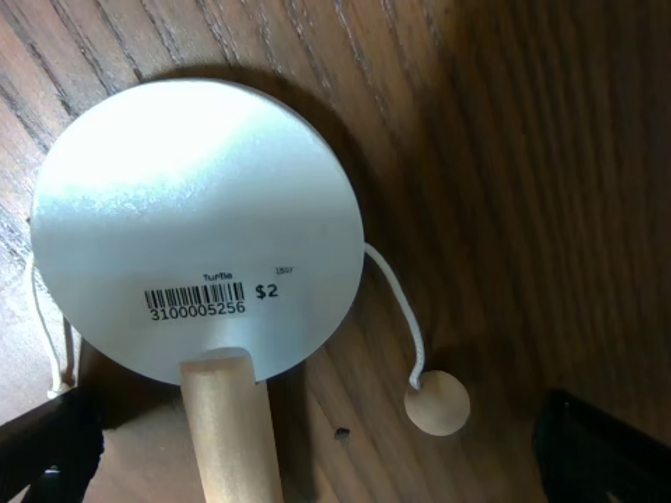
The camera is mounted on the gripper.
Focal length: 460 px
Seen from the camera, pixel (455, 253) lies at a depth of 3 inches.
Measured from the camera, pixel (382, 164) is 3 inches away.
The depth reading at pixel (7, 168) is 3 inches.
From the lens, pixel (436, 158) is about 3 inches away.
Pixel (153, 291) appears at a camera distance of 3 inches.
